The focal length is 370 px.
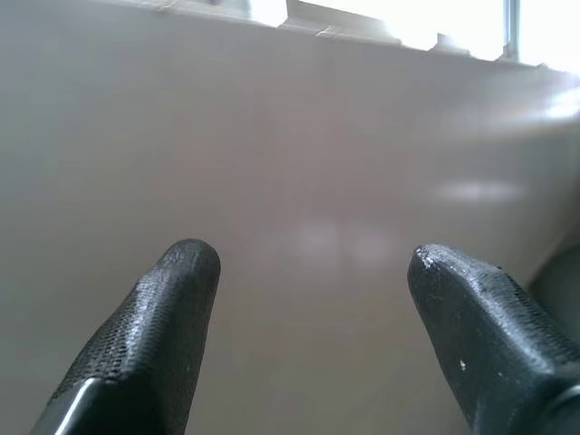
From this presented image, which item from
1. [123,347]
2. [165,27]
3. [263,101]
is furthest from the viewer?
[263,101]

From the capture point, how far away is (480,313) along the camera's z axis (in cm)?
6.7

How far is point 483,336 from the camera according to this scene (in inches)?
2.60

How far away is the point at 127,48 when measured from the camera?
0.432 ft

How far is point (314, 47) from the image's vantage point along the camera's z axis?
0.196m

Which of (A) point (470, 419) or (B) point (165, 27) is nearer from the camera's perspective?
(A) point (470, 419)

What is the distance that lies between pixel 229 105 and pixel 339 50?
0.280 feet

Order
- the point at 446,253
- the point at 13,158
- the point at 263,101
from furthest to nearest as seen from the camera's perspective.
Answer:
the point at 263,101 > the point at 13,158 > the point at 446,253

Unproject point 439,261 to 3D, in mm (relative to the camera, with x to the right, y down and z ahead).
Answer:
(35, 10, 86)

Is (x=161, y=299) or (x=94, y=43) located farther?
(x=94, y=43)

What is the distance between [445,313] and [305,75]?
15.0 cm

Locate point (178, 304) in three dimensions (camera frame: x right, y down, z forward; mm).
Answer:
(-21, 16, 70)

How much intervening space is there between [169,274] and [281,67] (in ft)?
0.452

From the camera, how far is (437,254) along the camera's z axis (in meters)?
0.089

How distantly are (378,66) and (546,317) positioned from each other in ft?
0.681

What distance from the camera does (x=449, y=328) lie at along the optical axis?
80 millimetres

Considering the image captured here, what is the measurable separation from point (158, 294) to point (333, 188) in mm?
158

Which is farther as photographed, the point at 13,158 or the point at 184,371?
the point at 13,158

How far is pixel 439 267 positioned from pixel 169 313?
0.195 feet

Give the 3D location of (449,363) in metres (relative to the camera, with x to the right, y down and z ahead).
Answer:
(0.035, 0.032, 0.080)

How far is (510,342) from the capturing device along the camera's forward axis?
60mm

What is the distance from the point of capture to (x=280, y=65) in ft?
0.596

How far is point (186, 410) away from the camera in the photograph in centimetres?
7.4
